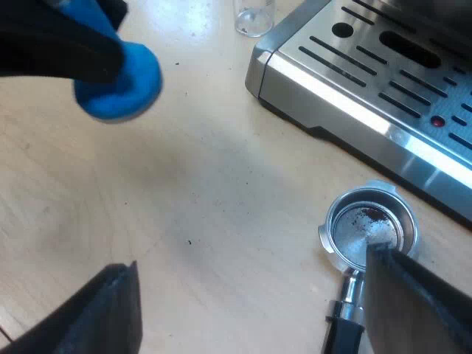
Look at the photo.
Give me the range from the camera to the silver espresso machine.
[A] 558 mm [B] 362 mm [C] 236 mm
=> B
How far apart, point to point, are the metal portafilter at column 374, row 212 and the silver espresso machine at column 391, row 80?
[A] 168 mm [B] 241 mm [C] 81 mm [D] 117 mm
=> D
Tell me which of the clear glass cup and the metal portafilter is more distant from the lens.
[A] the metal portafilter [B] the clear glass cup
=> B
